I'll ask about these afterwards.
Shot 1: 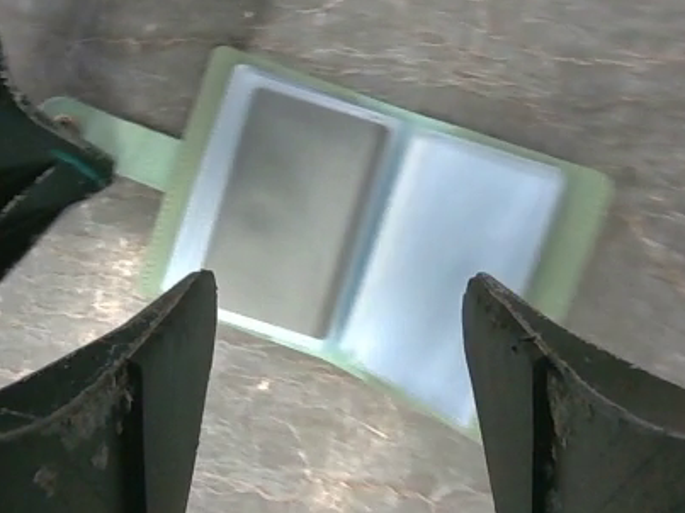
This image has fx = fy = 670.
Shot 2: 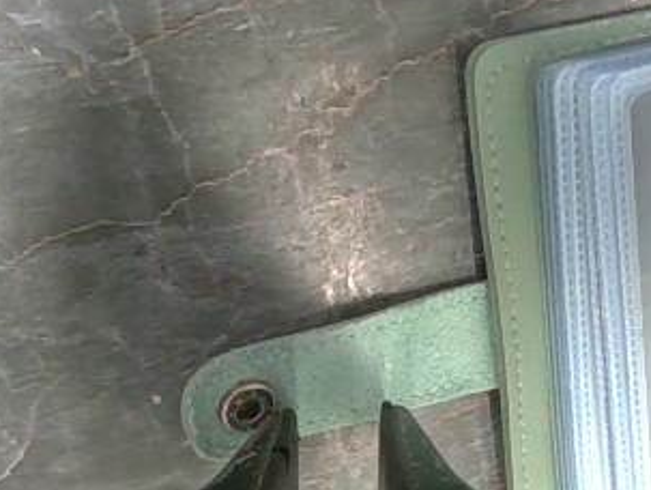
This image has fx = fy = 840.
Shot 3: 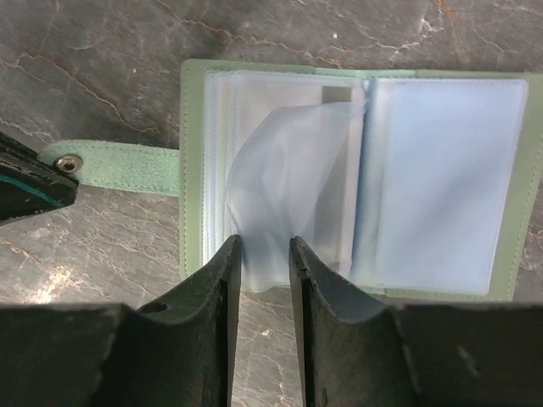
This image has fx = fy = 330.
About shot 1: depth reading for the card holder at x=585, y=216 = 25.8 centimeters
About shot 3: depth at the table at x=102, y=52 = 15.1 centimeters
